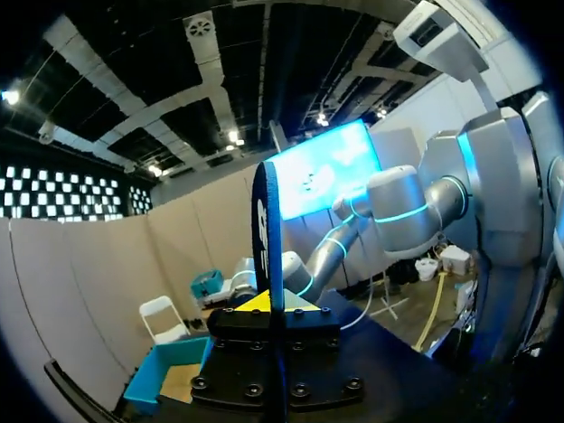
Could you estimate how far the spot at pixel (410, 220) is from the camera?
Maybe 29.0 centimetres.
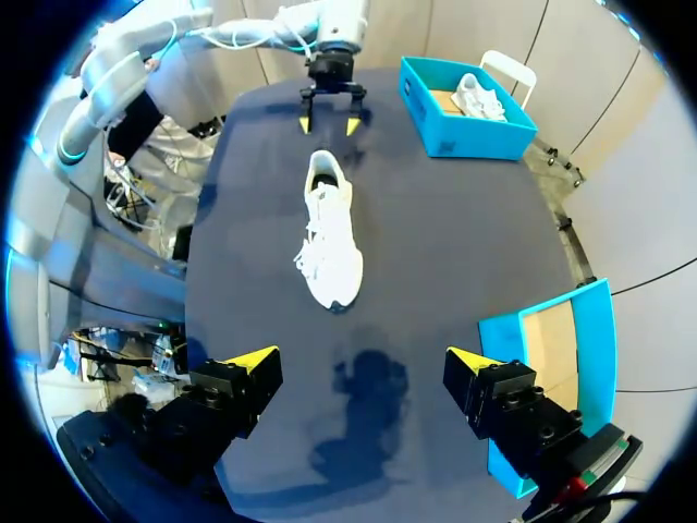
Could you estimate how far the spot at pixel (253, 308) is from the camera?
Maybe 42.2 centimetres.
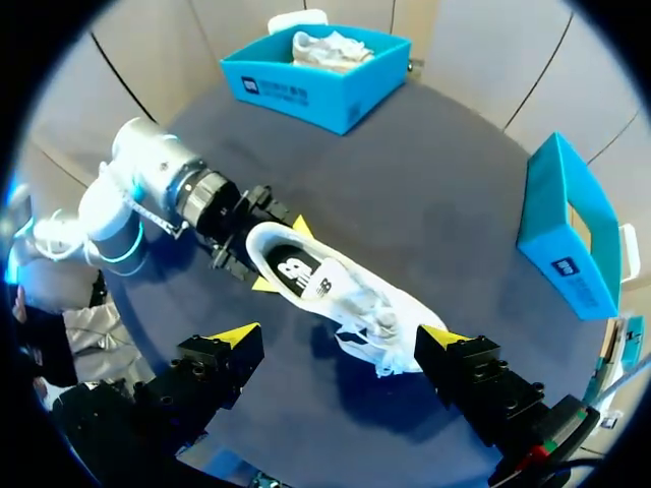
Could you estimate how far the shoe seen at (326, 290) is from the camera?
Maybe 21.4 centimetres.
